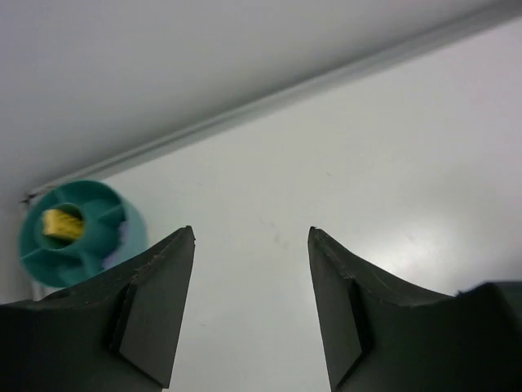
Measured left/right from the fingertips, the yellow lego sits 9.9 inches to the left.
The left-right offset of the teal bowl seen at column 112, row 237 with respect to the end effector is 8.2 inches to the left.
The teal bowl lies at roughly 18.0 inches from the camera.
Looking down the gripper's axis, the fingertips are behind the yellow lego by 6.0 inches.
